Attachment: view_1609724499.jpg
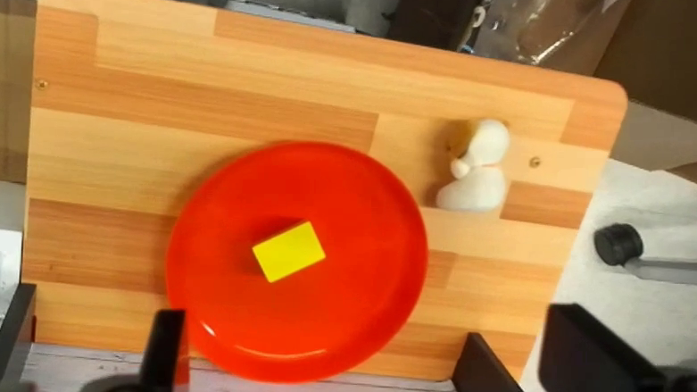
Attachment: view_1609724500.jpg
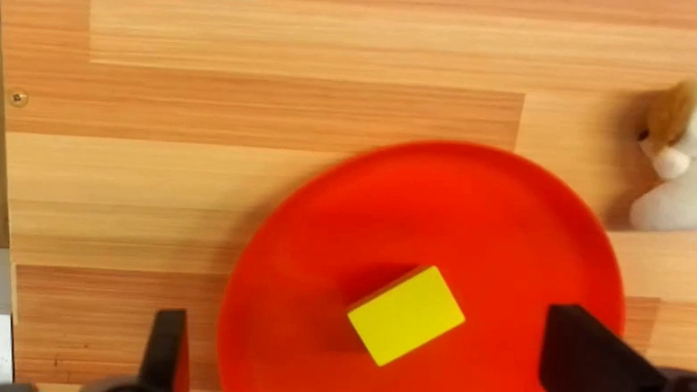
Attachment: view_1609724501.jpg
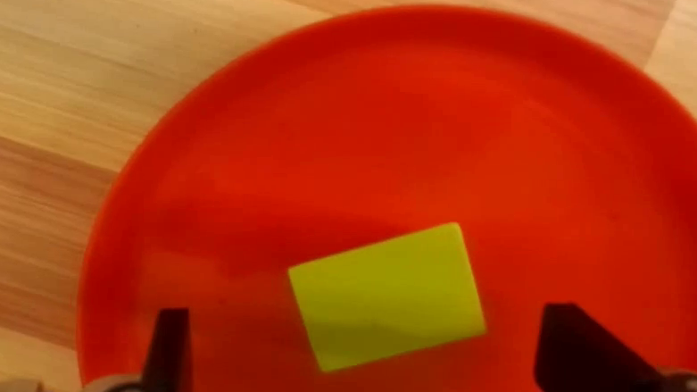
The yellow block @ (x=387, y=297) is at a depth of 0.186m.
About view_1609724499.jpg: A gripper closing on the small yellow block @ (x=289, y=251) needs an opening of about 0.030m.
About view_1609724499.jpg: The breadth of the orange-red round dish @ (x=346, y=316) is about 0.184m.
